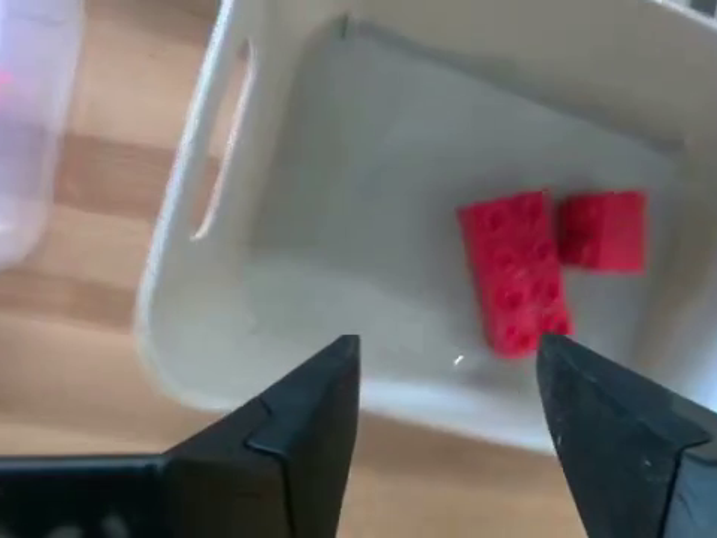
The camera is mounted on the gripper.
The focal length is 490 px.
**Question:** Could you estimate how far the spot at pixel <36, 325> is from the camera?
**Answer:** 20.3 cm or so.

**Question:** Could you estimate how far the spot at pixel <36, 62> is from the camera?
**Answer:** 19.6 cm or so.

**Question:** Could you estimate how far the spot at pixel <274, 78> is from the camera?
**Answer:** 18.5 cm or so.

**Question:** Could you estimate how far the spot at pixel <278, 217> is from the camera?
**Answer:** 20.6 cm or so.

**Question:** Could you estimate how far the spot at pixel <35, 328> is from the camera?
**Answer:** 20.3 cm or so.

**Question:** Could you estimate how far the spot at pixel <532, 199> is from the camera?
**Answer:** 19.0 cm or so.

